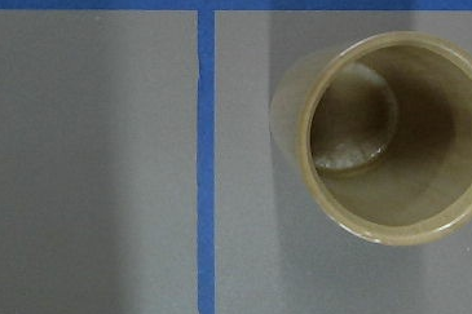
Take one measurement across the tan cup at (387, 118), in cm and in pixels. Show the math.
Actual span: about 8.1 cm
Endpoints: (341, 51), (461, 223)
Span in pixels = sqrt((461 - 341)^2 + (223 - 51)^2) = 210 px
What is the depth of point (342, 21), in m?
0.349
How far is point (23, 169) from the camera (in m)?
0.339
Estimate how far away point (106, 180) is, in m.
0.342
